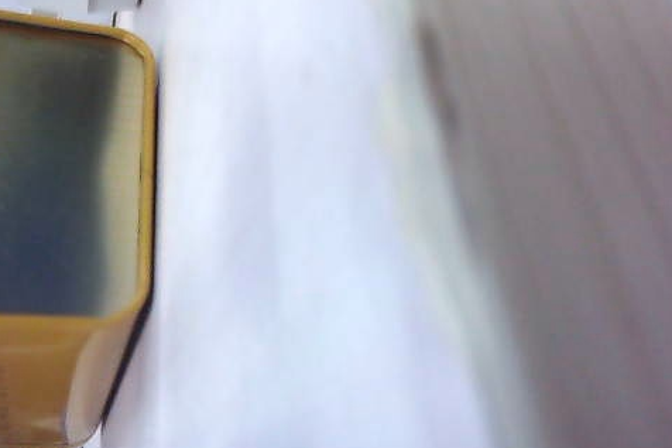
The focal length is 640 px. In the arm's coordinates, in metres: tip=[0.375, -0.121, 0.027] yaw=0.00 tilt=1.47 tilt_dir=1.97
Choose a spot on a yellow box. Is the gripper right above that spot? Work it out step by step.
Yellow box: pixel (10, 233)
Spot straight below the gripper: (188, 423)
Gap right in the picture ~ -0.026 m
Gap up in the picture ~ 0.041 m
Picture right, in the arm's axes = (cos(yaw), sin(yaw)) = (cos(0.00), sin(0.00)) = (1.000, 0.000)
Picture up, in the arm's axes = (-sin(yaw), cos(yaw)) = (0.000, 1.000)
Move = gap right * picture right + gap up * picture up = -0.026 * (1.000, 0.000) + 0.041 * (0.000, 1.000) = (-0.026, 0.041) m
Goal = tip + move = (0.375, -0.121) + (-0.026, 0.041) = (0.349, -0.080) m
Length of the move = sqrt((-0.026)**2 + 0.041**2) = 0.049 m
Lined up (within 0.02 m)? 0.049 >= 0.02, so no
